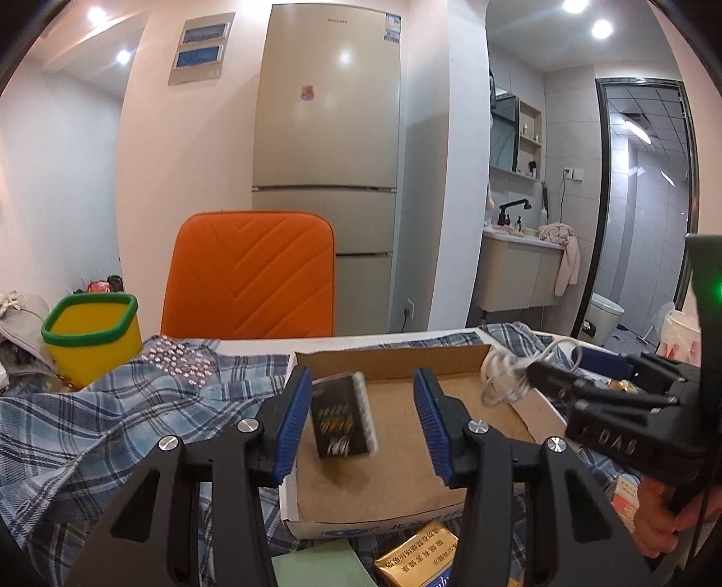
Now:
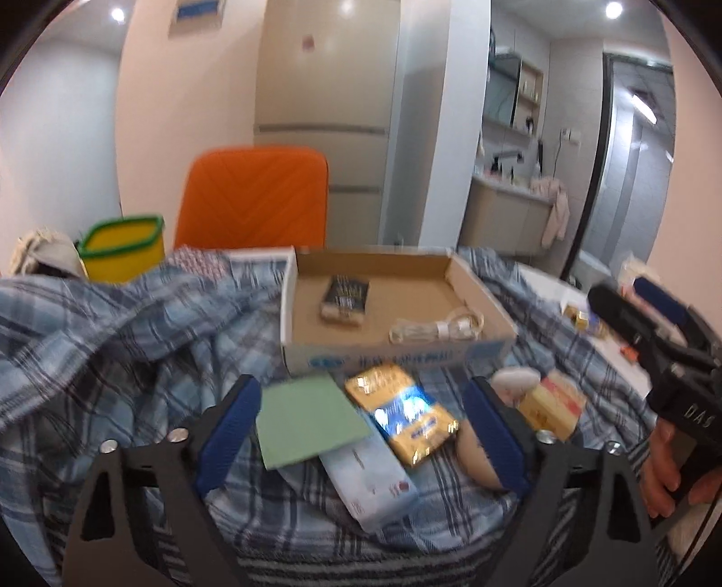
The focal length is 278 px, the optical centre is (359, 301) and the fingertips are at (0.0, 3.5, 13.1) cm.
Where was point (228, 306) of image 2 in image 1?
[211, 424]
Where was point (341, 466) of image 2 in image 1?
out of view
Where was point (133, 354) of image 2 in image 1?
[86, 514]
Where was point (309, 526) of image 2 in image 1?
out of view
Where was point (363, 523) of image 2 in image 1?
out of view
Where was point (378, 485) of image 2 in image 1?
out of view
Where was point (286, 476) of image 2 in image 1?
out of view
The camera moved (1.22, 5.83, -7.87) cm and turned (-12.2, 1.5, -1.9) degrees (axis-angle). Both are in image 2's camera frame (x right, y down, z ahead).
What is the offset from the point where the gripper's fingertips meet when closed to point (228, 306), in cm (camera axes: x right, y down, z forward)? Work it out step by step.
In image 1: (211, 424)
Lens distortion: too large to triangulate
Depth ≈ 29.2 cm
Right of the camera ≈ -15.0 cm
Down from the camera ≈ 0.5 cm
From the fingertips = (right, down, depth) − fingertips = (-15.0, 0.5, 29.2) − (0.0, 3.5, 13.1) = (-15.0, -3.0, 16.1) cm
Between the fingers? no
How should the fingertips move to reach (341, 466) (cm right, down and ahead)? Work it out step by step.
In image 1: out of view, so can't triangulate
Depth ≈ 14.7 cm
Right of the camera ≈ -1.1 cm
Down from the camera ≈ 10.0 cm
From the fingertips = (right, down, depth) − fingertips = (-1.1, 10.0, 14.7) − (0.0, 3.5, 13.1) = (-1.1, 6.5, 1.6) cm
Between the fingers? no
